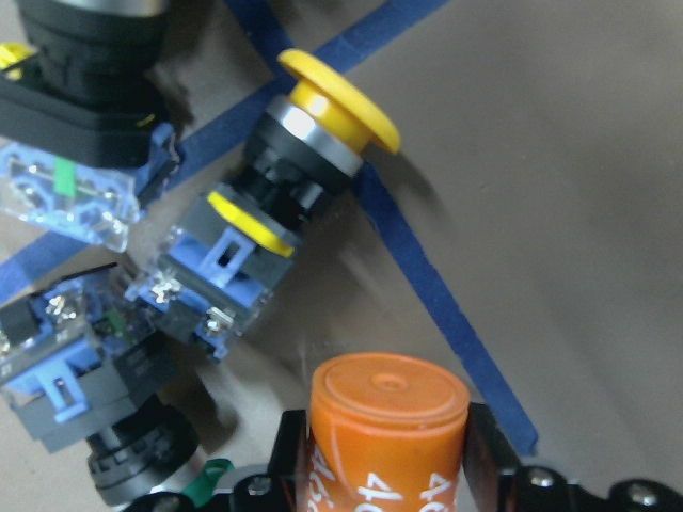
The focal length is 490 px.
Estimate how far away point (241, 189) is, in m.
0.121
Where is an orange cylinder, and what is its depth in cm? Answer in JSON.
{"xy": [387, 411], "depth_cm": 12.4}
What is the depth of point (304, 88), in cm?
12.1
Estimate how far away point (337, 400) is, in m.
0.128
